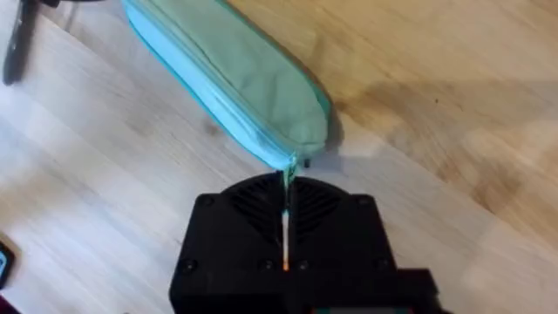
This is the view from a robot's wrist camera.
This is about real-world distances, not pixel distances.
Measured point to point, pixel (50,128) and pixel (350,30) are 351 mm apart.
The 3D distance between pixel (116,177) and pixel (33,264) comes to 183 mm.
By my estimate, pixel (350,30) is 274 mm from the camera.
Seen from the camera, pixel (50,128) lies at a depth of 371 mm.
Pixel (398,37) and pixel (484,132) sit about 105 mm from each other.
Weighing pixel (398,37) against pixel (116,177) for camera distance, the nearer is pixel (398,37).
